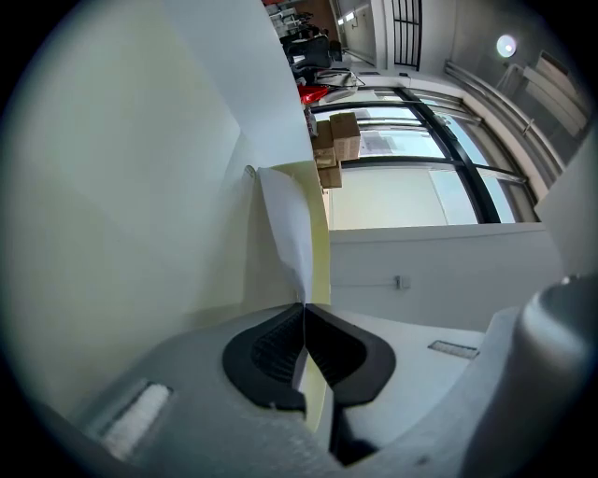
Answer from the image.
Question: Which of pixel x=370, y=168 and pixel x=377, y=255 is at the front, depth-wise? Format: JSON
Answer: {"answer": "pixel x=377, y=255"}

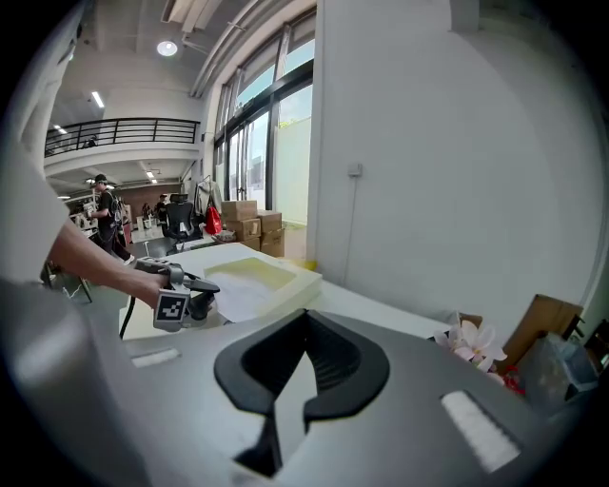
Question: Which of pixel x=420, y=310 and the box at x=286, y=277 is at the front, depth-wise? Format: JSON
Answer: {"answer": "box at x=286, y=277"}

